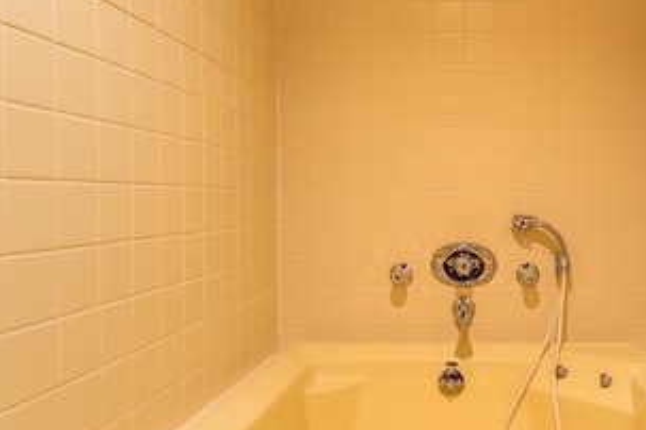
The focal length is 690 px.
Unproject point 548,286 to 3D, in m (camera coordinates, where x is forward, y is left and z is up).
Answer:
(1.90, -0.65, -0.21)

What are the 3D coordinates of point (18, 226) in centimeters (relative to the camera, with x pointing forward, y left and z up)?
(92, 35, -1)

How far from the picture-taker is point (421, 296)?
1.97 meters

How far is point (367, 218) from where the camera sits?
2.01 meters

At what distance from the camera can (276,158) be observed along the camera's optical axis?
2.05 meters

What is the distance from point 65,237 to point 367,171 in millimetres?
1111

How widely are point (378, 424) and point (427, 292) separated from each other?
0.39 m

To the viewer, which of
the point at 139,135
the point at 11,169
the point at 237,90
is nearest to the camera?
the point at 11,169

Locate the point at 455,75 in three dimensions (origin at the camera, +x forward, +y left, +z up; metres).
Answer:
(1.94, -0.38, 0.40)

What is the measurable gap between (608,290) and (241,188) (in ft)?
3.44

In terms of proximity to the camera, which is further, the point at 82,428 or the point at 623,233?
the point at 623,233

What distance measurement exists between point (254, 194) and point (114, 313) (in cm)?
76

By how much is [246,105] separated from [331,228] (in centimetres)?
46

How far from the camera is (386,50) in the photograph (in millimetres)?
1988

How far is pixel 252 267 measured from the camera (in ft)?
5.99

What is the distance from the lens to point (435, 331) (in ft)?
6.45

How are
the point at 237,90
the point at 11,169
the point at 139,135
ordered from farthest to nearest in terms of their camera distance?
the point at 237,90 > the point at 139,135 > the point at 11,169

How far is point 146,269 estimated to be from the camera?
1237 mm

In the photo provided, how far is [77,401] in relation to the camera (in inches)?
41.0

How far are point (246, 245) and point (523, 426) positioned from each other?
85cm

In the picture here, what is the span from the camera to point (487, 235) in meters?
1.93

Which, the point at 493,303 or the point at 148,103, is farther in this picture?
the point at 493,303
